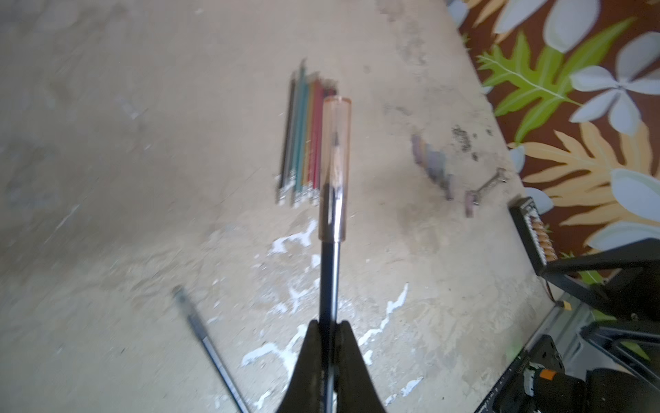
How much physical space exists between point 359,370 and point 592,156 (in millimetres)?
688

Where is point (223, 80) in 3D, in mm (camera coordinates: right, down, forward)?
(-129, -142, 285)

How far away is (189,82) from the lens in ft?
0.878

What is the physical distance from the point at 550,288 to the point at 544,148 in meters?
0.296

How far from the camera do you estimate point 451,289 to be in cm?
36.9

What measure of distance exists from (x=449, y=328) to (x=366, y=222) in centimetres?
20.0

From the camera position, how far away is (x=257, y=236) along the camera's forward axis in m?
0.262

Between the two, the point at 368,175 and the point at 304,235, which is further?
the point at 368,175

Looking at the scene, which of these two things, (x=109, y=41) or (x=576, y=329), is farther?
(x=576, y=329)

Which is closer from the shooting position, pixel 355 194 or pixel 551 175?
pixel 355 194

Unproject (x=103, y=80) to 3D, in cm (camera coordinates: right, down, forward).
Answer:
(-22.6, -11.7, 23.2)

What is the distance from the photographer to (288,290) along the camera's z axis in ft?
0.863

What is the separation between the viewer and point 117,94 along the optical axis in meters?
0.235

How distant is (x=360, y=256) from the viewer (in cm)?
31.2

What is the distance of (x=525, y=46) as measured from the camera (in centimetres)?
52.4

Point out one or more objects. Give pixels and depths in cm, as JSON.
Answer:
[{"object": "table", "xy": [108, 150], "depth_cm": 22.1}, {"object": "pencils", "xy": [302, 135], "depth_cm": 31.3}]

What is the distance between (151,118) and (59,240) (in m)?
0.129

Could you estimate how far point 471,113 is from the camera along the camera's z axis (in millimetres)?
508
